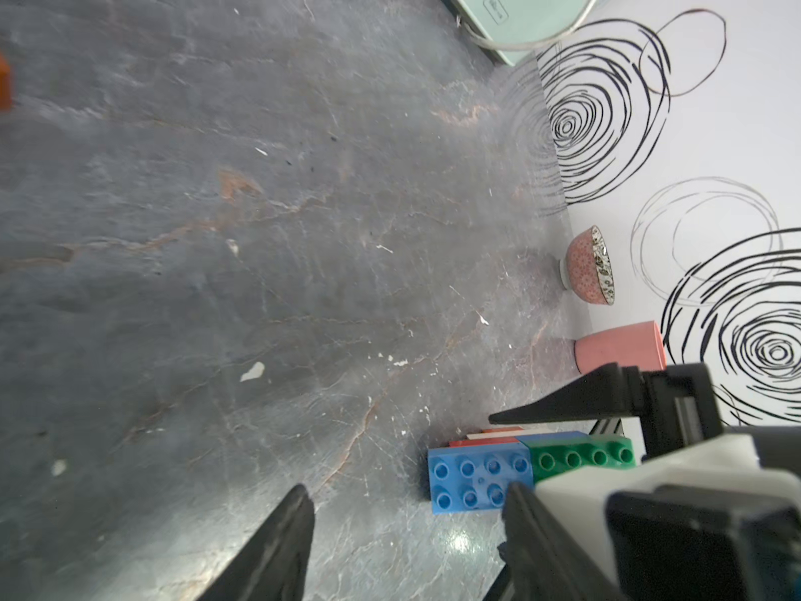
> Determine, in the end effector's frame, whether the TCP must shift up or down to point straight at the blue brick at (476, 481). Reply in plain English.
In the gripper frame, the vertical direction toward the blue brick at (476, 481) is down.
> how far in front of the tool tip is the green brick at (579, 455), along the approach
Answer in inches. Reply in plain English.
Projected onto the approach axis, the distance from the fingertips to the green brick at (579, 455) comes to 3.0 inches.
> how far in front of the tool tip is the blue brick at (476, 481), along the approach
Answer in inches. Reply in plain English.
Projected onto the approach axis, the distance from the fingertips to the blue brick at (476, 481) comes to 2.9 inches.
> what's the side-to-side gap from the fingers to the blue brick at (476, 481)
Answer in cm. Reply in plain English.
The lateral offset of the blue brick at (476, 481) from the gripper fingertips is 4.3 centimeters to the right.
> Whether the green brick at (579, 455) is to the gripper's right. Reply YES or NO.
YES
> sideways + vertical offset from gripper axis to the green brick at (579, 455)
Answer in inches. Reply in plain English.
Aligning the claw with the green brick at (579, 455) in the gripper's frame takes 4.0 inches to the right and 2.9 inches down.
